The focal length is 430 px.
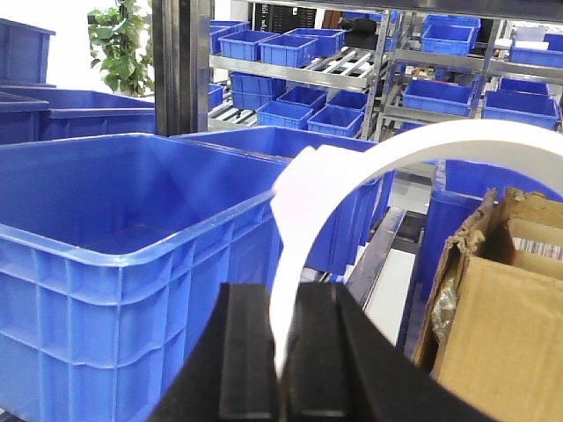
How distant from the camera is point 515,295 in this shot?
11.16 inches

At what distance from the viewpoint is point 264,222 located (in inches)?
18.09

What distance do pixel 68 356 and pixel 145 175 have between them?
44.8cm

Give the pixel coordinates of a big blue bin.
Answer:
(133, 251)

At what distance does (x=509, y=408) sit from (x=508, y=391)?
12 millimetres

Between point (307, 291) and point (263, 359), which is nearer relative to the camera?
point (263, 359)

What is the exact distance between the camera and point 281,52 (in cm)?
249.4

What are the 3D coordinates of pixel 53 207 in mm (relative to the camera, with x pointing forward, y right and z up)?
(574, -295, -19)

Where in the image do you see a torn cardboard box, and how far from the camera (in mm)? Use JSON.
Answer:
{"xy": [501, 325], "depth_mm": 289}

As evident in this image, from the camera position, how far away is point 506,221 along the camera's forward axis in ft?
1.604

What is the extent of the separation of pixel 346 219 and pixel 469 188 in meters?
0.484

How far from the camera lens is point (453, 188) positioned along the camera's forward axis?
39.19 inches

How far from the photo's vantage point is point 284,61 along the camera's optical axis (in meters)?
2.517

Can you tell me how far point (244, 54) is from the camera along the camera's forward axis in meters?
2.614

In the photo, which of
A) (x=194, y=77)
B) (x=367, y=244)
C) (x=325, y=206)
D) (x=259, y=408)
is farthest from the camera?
(x=194, y=77)

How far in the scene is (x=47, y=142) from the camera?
0.550 m

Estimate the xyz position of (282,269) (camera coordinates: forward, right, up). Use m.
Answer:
(0.105, 0.001, -0.018)

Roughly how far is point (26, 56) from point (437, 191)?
109.6 cm

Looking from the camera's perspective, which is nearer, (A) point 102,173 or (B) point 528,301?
(B) point 528,301
